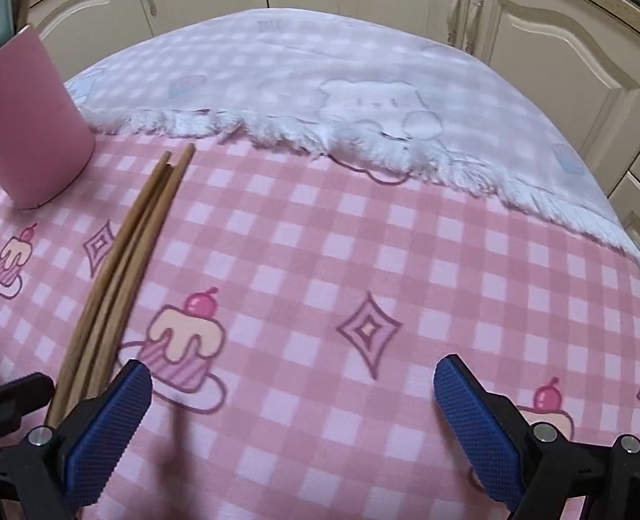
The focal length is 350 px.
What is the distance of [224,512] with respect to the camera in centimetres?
10.3

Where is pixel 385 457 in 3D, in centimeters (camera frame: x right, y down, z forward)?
(2.5, 7.1, 11.3)

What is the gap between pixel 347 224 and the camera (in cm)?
16.4

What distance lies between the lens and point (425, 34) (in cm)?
64.2

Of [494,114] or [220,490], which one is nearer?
[220,490]

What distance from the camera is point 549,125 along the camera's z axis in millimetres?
199

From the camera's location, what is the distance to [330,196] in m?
0.17

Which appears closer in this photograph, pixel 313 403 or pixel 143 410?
pixel 143 410

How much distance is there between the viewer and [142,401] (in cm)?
9.9

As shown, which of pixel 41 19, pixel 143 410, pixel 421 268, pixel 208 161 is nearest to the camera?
pixel 143 410

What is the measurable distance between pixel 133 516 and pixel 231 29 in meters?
0.37

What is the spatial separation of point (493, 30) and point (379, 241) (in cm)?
61.7

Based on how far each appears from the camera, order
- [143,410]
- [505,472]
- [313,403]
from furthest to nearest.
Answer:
[313,403], [143,410], [505,472]

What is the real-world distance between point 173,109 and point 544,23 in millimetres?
595

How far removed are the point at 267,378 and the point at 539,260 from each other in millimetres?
136

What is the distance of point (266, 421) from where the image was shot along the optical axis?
121mm

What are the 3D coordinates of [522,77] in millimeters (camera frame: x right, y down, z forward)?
(381, -334, 516)

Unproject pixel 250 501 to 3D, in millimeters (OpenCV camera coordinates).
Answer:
(-24, 88, 105)

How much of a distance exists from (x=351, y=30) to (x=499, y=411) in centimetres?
30.3

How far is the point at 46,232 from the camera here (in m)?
0.17

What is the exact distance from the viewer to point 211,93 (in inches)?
8.68

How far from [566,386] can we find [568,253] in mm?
68

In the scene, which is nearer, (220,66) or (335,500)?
(335,500)
